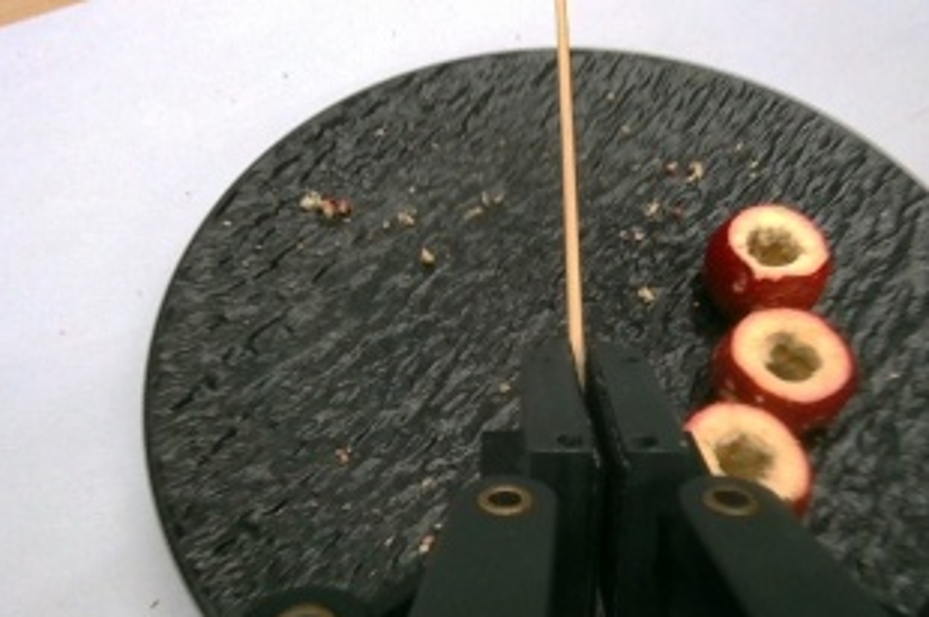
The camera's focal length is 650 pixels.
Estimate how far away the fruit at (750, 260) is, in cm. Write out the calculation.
Actual size ≈ 2.9 cm
Endpoints: (706, 266), (828, 250)
Size in the image = sqrt((828 - 706)^2 + (266 - 250)^2) = 123 px
Depth = focal length * actual size / size in the image = 650 * 2.9 / 123 = 15.3 cm
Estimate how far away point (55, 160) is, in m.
0.207
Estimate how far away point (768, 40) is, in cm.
25.8
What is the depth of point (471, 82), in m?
0.203
